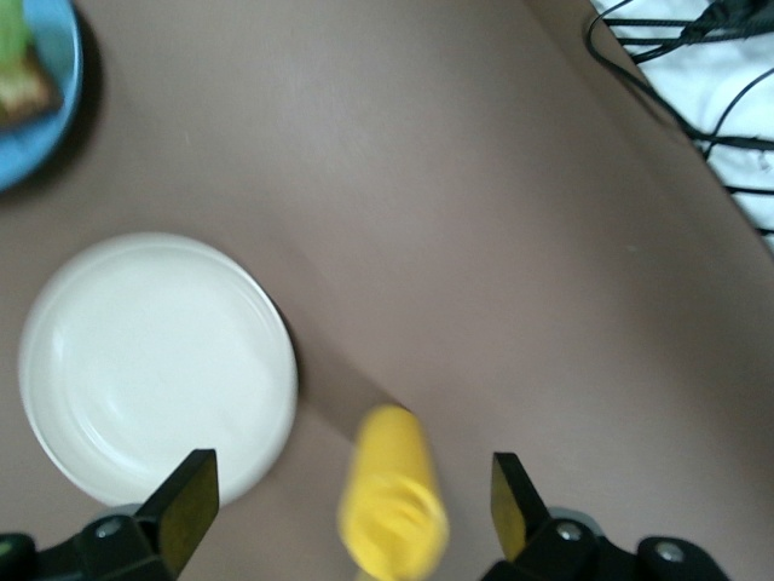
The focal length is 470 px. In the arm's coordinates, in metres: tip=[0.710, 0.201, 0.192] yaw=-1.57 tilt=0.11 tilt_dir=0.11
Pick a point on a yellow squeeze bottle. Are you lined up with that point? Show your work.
Yellow squeeze bottle: at (393, 525)
Spot straight below the gripper: (377, 370)
Error right in the image ≈ 0.011 m
Error up in the image ≈ -0.053 m
Image right, in the arm's axes = (cos(yaw), sin(yaw)) = (cos(-1.57), sin(-1.57)) = (0.001, -1.000)
Image up, in the arm's axes = (-sin(yaw), cos(yaw)) = (1.000, 0.001)
Move = error right × image right + error up × image up = 0.011 × (0.001, -1.000) + (-0.053) × (1.000, 0.001) = (-0.053, -0.011) m
New position = tip + move = (0.710, 0.201) + (-0.053, -0.011) = (0.657, 0.190) m
Length of the move = √((-0.053)² + (-0.011)²) = 0.054 m
Lined up (within 0.02 m)? 0.054 ≥ 0.02, so no
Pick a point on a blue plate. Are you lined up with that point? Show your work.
Blue plate: at (26, 145)
Spot straight below the gripper: (377, 370)
Error right in the image ≈ -0.254 m
Error up in the image ≈ 0.170 m
Image right, in the arm's axes = (cos(yaw), sin(yaw)) = (cos(-1.57), sin(-1.57)) = (0.001, -1.000)
Image up, in the arm's axes = (-sin(yaw), cos(yaw)) = (1.000, 0.001)
Move = error right × image right + error up × image up = -0.254 × (0.001, -1.000) + 0.170 × (1.000, 0.001) = (0.170, 0.254) m
New position = tip + move = (0.710, 0.201) + (0.170, 0.254) = (0.880, 0.455) m
Length of the move = √(0.170² + 0.254²) = 0.306 m
Lined up (within 0.02 m)? 0.306 ≥ 0.02, so no
